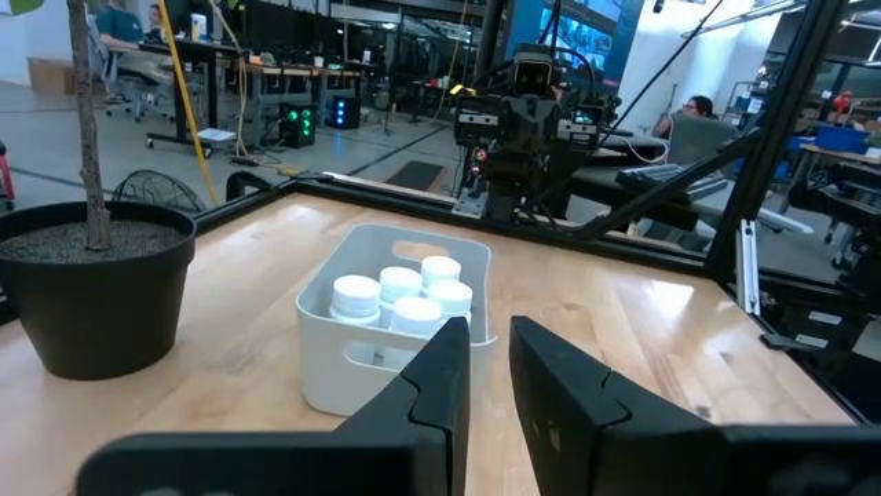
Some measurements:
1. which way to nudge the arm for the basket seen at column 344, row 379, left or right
Relative to my fingers, the basket seen at column 344, row 379 is on my left.
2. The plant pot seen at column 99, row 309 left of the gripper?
yep
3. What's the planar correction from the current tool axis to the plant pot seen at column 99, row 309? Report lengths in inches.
The sideways and vertical offset from the gripper's axis to the plant pot seen at column 99, row 309 is 9.2 in to the left and 3.0 in down.
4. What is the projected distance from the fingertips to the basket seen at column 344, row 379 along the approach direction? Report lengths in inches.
Measured along the approach axis, the fingertips are short of the basket seen at column 344, row 379 by 6.2 in.
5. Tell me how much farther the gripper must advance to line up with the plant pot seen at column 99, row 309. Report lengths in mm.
Projected onto the approach axis, the distance from the fingertips to the plant pot seen at column 99, row 309 comes to 159 mm.
